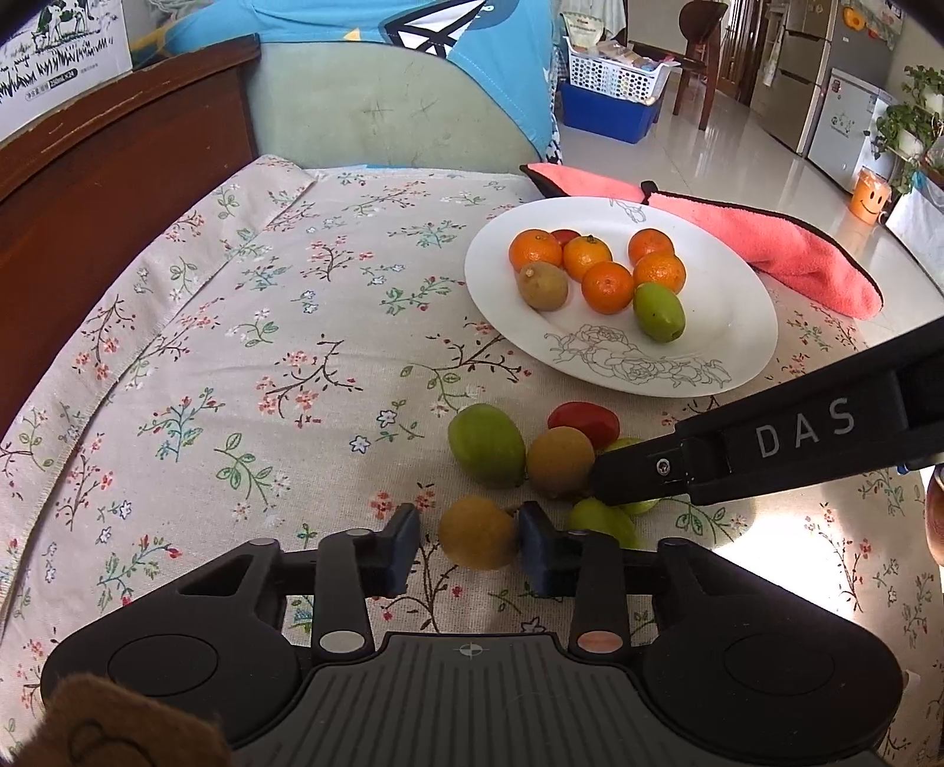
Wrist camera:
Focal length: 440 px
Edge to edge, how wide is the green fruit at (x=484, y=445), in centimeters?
My estimate is 2.6 cm.

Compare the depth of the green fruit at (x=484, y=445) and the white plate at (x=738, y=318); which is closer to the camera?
The green fruit is the nearer one.

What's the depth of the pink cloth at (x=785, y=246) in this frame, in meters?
0.272 m, roughly.

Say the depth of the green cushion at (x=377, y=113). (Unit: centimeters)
That's 36.4 cm.

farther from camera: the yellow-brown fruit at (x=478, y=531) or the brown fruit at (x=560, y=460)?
The brown fruit is the farther one.

